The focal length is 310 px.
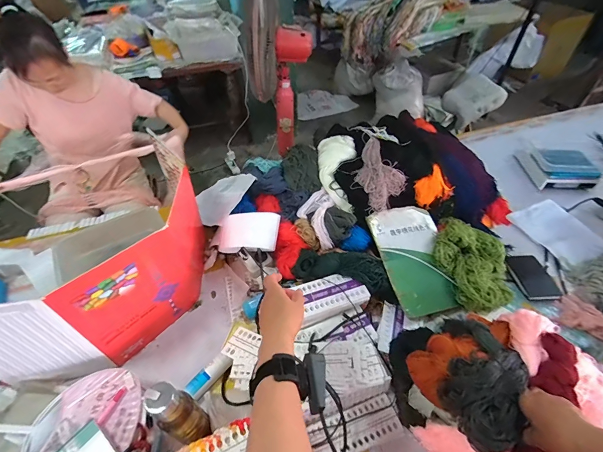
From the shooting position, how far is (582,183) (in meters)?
1.20

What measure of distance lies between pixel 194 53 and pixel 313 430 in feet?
6.74

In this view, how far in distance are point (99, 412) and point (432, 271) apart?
0.84 m

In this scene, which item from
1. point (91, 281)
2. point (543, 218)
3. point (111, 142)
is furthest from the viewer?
point (111, 142)

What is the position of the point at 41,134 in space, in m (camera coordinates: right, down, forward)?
(-0.976, -0.344, 1.161)

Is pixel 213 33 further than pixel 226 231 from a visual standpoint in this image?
Yes

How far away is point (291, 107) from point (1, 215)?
1902mm

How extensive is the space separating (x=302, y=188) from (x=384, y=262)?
13.27 inches

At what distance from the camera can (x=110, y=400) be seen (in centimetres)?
62.3

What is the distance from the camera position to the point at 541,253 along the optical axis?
971mm

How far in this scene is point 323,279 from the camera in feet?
2.64

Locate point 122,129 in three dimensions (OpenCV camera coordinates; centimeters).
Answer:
(-74.3, -40.2, 128.5)

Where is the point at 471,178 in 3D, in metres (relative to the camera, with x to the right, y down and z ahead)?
(0.574, -0.159, 1.049)

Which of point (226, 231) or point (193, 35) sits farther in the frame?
point (193, 35)

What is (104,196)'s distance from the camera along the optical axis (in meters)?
1.28

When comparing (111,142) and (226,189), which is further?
(111,142)

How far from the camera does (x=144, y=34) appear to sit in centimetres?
190.2

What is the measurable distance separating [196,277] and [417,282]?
0.62m

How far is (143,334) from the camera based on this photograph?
0.76 metres

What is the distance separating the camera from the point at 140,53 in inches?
73.07

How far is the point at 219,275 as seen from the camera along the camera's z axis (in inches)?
37.00

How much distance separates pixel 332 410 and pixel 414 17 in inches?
103.84

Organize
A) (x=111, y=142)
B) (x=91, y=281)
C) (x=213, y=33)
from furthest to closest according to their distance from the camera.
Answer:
(x=213, y=33)
(x=111, y=142)
(x=91, y=281)
